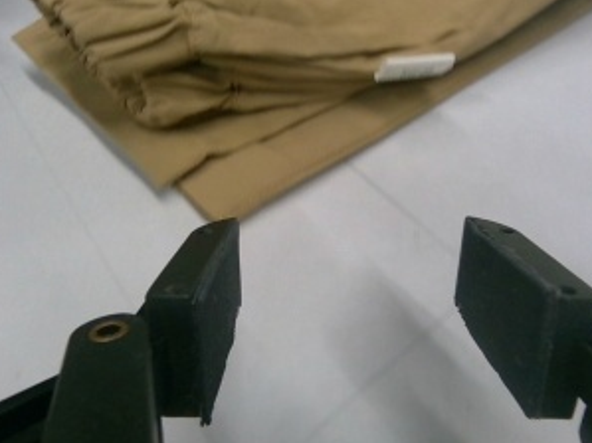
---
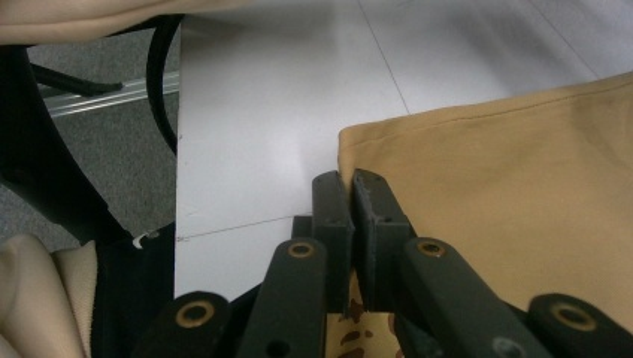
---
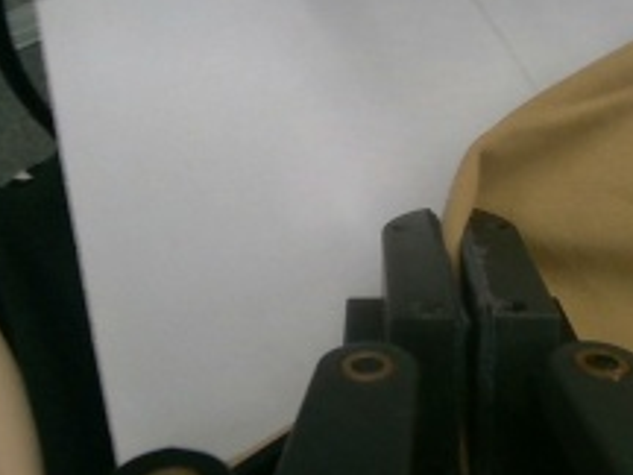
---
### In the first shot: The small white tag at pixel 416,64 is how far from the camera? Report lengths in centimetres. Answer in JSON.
{"answer_cm": 17.2}

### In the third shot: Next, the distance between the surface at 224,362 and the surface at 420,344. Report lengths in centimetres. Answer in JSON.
{"answer_cm": 6.5}

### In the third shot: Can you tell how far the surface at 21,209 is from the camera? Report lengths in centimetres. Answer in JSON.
{"answer_cm": 28.8}

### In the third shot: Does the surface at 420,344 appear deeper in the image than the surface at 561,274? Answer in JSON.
{"answer": false}

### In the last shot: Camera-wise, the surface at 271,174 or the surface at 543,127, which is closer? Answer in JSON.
{"answer": "surface at 543,127"}

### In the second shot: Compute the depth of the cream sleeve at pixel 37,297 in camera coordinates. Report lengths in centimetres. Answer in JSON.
{"answer_cm": 19.8}

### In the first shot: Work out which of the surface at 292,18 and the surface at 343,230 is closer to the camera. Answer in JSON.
{"answer": "surface at 343,230"}

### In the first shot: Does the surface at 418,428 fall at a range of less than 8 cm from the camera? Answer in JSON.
{"answer": false}

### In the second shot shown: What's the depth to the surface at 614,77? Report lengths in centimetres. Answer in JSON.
{"answer_cm": 14.9}

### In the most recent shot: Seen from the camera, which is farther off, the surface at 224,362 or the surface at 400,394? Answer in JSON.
{"answer": "surface at 224,362"}

